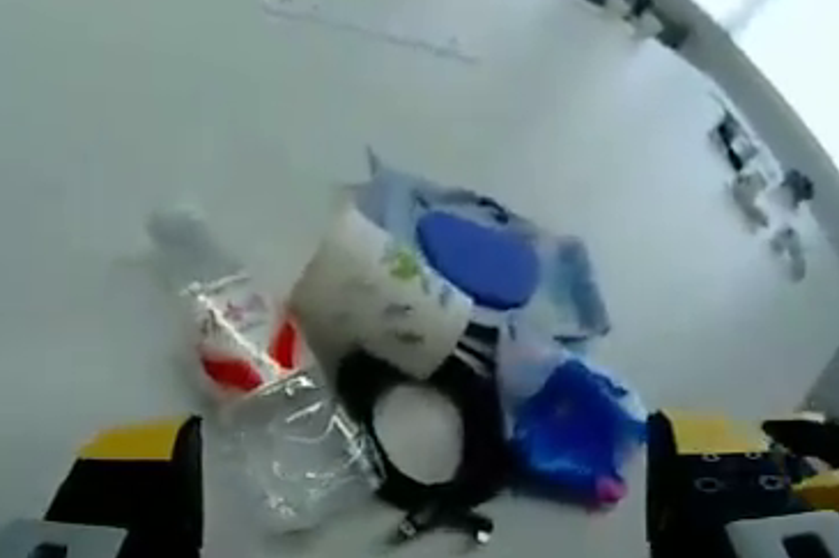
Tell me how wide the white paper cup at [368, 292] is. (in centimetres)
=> 8 centimetres
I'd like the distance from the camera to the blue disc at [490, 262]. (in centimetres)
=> 36 centimetres
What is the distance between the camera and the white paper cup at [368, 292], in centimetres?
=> 23 centimetres
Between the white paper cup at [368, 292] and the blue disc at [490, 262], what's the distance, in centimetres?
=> 16 centimetres
